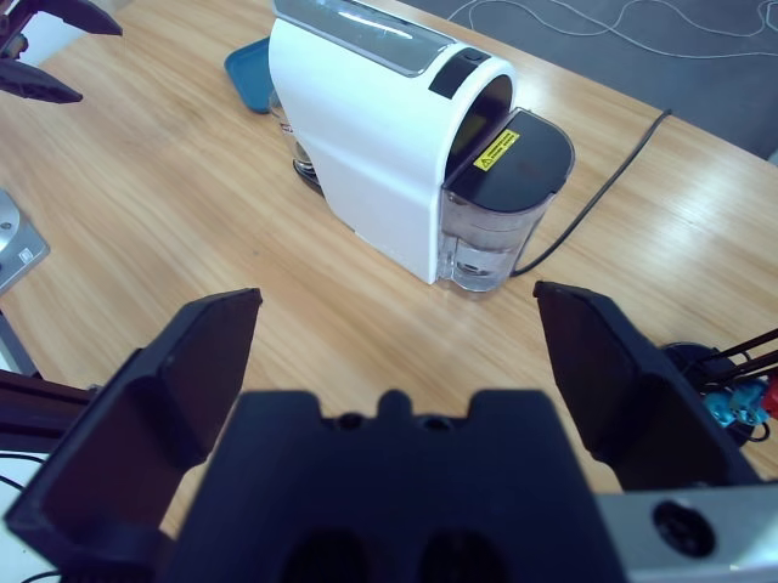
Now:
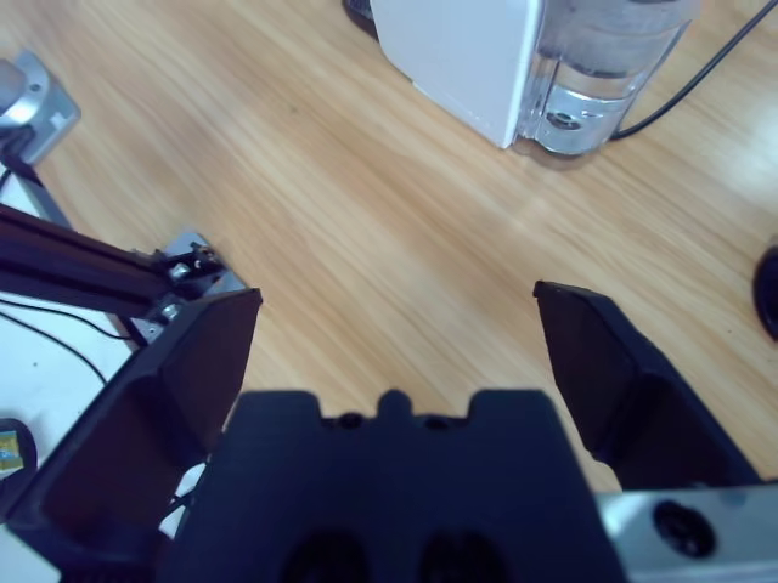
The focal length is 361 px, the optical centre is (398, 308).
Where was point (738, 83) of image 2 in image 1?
[602, 228]
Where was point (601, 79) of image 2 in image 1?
[488, 250]
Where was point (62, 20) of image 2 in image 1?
[36, 161]
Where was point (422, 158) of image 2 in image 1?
[364, 292]
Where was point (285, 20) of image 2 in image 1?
[247, 178]
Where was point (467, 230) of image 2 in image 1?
[405, 351]
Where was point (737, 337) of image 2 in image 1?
hidden
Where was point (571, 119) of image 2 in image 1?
[475, 268]
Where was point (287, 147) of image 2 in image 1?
[247, 283]
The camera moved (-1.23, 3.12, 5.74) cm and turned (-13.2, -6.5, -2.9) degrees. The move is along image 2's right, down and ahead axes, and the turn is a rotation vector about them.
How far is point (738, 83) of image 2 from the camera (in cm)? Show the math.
Same point in image 1: (602, 228)
Lens distortion: too large to triangulate
Depth ≈ 31.8 cm
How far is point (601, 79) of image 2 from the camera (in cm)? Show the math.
Same point in image 1: (488, 250)
Lens distortion: small
Corrected for the turn = (488, 250) rotated by (13.2, 6.5, 2.9) degrees = (546, 162)
Parallax in y = 162 - 79 = 83 px
Pixels from centre = 162 - 308 = -146 px
Depth = (focal length · move down - pixels from centre · move ahead) / parallax = (361 · 3.12 - (-146) · 5.74) / 83 = (1126.32 - (-838.04)) / 83 = 1964.36 / 83 = 23.7 cm
